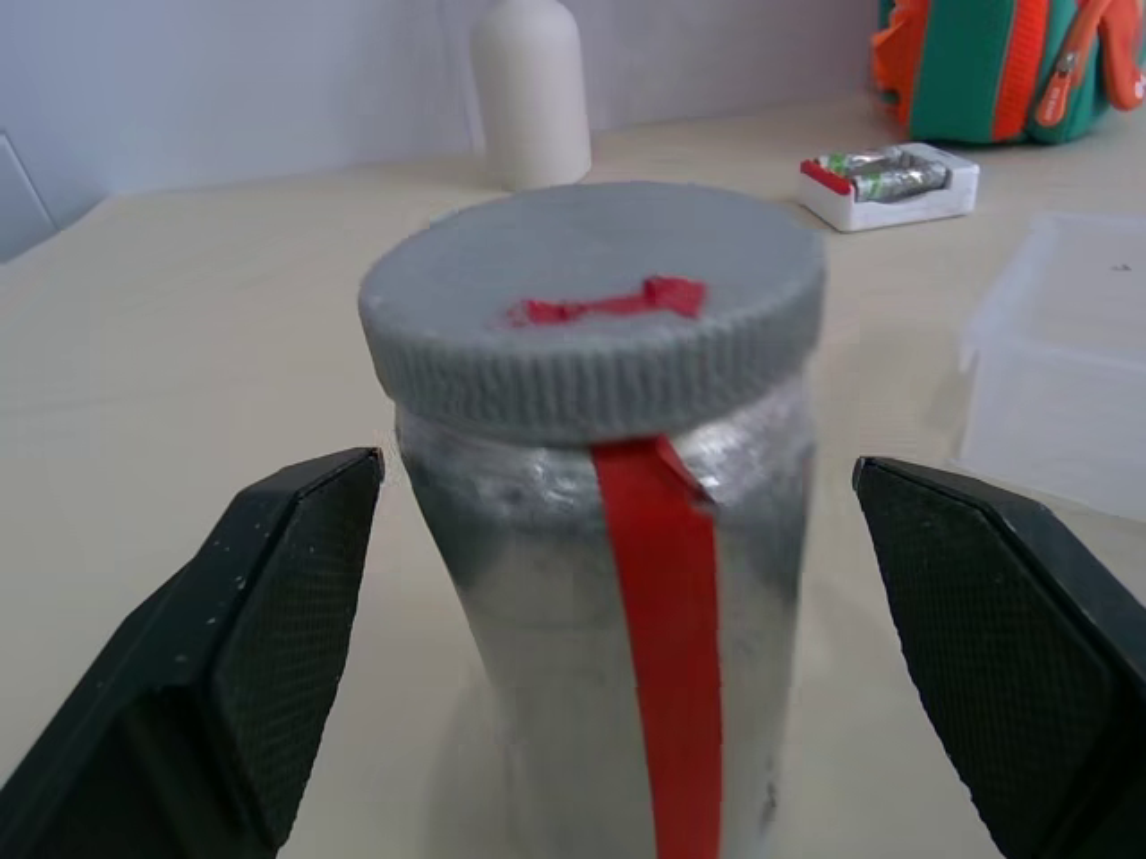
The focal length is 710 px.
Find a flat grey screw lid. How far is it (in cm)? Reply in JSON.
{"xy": [591, 305], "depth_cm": 6.5}
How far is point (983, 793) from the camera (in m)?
0.07
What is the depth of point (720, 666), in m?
0.08
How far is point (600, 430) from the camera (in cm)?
6.2
